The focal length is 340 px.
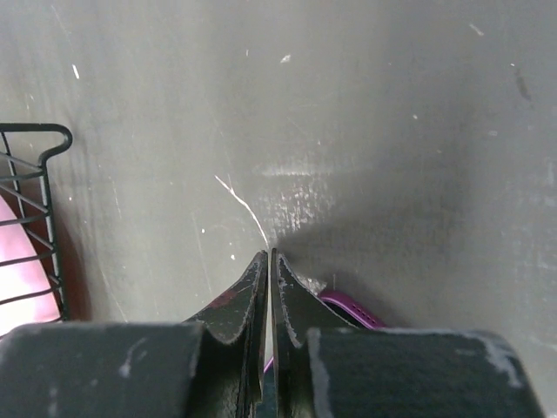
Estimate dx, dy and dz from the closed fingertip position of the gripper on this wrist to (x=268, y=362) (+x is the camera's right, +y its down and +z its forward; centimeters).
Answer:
(-0.1, 5.0, 0.9)

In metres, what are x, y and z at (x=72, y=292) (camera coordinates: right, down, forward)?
(-0.170, 0.066, 0.279)

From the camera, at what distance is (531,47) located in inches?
3.45

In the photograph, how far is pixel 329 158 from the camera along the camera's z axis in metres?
0.13

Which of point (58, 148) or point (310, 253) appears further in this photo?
point (58, 148)

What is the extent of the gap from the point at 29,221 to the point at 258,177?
185mm

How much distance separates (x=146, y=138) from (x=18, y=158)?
0.493 feet

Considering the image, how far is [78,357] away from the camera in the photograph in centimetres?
3.2

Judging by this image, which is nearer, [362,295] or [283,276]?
[283,276]

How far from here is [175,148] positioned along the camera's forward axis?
0.17m

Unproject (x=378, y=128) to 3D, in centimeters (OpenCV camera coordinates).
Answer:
(3.3, -2.8, 11.4)

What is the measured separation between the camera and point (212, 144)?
155 mm

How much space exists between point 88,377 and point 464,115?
0.11 meters

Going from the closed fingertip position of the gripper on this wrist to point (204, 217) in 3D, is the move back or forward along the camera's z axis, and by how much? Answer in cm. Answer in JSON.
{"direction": "forward", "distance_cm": 2.1}

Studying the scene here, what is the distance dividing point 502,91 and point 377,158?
0.04 meters

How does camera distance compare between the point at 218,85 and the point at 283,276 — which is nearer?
the point at 283,276

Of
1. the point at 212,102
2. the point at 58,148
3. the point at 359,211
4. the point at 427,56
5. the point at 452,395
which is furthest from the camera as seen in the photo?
the point at 58,148

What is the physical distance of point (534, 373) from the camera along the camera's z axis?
10.8cm

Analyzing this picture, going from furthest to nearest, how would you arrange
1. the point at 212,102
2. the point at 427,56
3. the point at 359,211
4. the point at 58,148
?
the point at 58,148
the point at 212,102
the point at 359,211
the point at 427,56

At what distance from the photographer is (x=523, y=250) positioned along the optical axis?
10.1cm

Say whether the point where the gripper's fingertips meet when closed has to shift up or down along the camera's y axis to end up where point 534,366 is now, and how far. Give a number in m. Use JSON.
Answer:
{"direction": "down", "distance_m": 0.029}

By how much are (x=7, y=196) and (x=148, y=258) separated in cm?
13.1

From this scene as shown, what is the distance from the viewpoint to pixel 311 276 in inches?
5.72

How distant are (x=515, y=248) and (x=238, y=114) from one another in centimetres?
11.0

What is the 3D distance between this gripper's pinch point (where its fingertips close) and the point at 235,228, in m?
0.02

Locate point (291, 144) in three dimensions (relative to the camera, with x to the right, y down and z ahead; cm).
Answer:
(0.5, -2.6, 13.3)

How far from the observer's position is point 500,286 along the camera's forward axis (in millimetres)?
107
